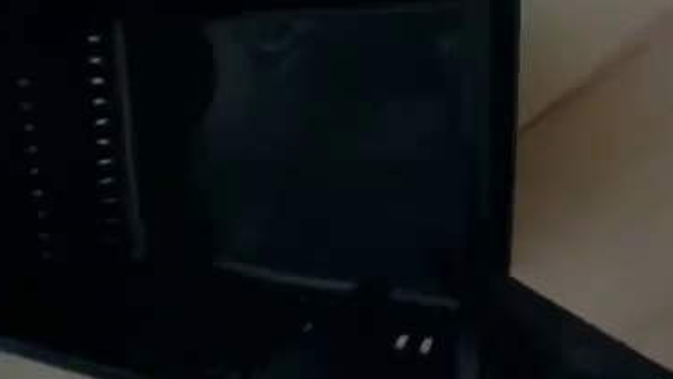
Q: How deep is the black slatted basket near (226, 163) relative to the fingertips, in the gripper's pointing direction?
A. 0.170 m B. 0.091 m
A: B.
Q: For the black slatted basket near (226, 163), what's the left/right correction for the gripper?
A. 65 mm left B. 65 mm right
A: A.
